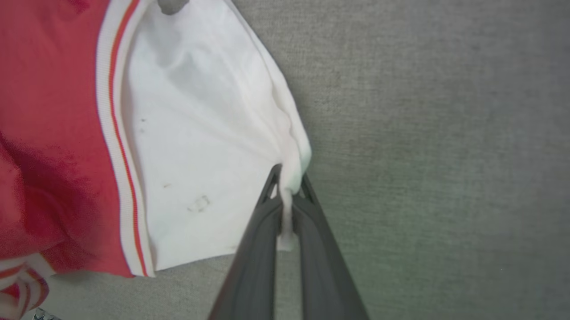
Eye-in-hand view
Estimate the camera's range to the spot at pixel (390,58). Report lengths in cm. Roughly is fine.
10 cm
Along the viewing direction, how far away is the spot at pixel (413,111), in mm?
97 mm
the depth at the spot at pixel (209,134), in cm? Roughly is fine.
12 cm
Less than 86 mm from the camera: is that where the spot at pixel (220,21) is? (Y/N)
N
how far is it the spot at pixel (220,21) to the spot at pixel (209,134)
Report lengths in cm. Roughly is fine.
6 cm
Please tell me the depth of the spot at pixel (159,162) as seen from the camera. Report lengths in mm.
132 mm
